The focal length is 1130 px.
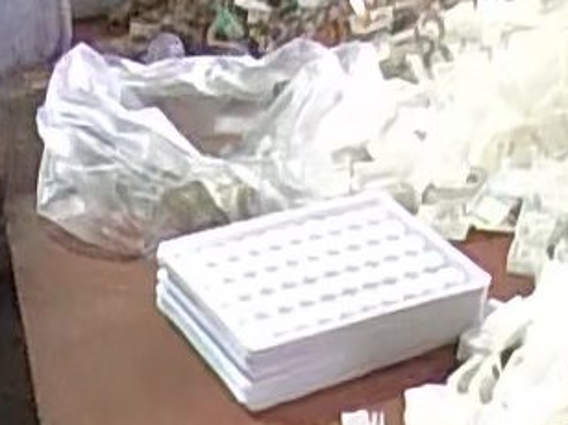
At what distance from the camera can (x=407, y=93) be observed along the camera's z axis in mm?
727

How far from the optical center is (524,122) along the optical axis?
0.682 m

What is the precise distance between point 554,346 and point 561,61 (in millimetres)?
234

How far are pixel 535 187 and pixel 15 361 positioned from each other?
1.338ft

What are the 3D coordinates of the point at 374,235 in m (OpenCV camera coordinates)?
(0.046, 0.012, 0.581)

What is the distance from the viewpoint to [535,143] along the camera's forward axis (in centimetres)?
68.2

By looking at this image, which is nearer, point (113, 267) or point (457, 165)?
point (113, 267)

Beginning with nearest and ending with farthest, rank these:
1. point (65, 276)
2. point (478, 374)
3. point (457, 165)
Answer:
point (478, 374)
point (65, 276)
point (457, 165)

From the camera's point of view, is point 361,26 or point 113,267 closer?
point 113,267

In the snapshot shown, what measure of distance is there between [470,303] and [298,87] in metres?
0.203

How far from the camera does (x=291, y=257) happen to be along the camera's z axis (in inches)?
21.99

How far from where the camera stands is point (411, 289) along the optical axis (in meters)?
0.540

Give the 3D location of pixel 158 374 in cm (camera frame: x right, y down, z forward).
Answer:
(-5.8, 7.5, 51.7)

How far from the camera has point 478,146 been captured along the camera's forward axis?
2.233 feet

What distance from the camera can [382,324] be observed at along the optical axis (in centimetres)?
51.6

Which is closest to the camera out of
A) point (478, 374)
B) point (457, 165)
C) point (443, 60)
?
point (478, 374)

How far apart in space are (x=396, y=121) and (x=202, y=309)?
0.228 metres

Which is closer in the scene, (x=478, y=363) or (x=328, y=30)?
(x=478, y=363)

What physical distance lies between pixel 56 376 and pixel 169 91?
246mm

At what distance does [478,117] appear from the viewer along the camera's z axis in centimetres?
69.1

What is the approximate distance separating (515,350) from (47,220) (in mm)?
270

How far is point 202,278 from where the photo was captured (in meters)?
0.534

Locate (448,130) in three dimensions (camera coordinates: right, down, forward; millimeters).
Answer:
(98, -49, 698)
